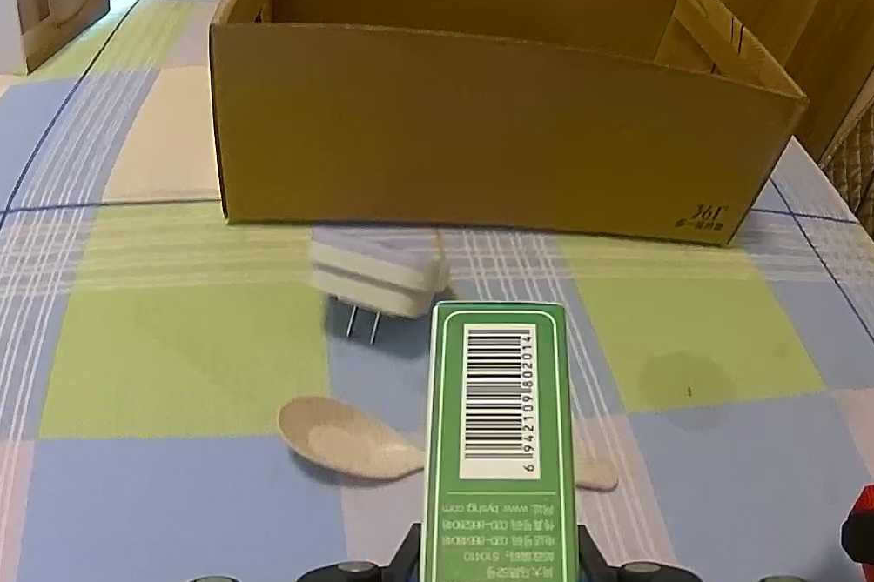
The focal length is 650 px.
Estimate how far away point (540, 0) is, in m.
0.462
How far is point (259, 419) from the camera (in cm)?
28.4
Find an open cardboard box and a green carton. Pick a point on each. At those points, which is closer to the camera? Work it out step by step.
Open cardboard box: at (479, 125), depth ≈ 32.6 cm
Green carton: at (500, 490), depth ≈ 12.3 cm
Compare the depths: 12.3 < 32.6
Closer to the camera: green carton
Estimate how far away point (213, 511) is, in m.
0.254
